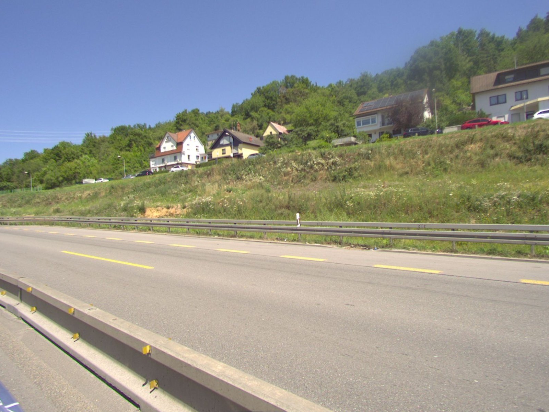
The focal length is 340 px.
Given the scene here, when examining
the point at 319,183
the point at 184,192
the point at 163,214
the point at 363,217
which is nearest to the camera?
the point at 363,217

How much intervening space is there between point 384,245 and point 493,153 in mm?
23853

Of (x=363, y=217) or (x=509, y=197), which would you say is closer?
(x=509, y=197)

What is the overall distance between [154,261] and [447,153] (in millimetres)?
31706

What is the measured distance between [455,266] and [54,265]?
10.5 metres

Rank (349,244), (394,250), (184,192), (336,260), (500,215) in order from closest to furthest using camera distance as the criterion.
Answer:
(336,260), (394,250), (349,244), (500,215), (184,192)

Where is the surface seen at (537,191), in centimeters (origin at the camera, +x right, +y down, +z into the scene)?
(1082, -59, 1474)

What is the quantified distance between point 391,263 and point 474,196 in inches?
345

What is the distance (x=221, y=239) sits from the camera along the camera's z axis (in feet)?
55.3

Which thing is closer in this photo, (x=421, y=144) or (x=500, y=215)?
(x=500, y=215)

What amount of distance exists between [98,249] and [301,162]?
30151 millimetres

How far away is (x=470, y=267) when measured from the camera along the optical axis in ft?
27.8

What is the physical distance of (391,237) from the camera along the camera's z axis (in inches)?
481

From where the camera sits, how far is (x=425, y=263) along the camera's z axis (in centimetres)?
928

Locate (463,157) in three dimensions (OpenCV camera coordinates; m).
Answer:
(17.24, -4.35, 32.28)

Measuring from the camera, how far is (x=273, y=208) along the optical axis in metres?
21.5

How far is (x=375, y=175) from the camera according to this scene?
114ft

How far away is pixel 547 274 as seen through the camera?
7580mm

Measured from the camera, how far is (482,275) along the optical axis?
7528 millimetres

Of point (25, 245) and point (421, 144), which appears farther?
point (421, 144)

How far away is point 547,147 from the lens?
94.2 ft

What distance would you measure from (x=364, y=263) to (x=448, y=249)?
3.88 meters

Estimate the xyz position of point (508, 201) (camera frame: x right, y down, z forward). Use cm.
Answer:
(961, -20, 1467)
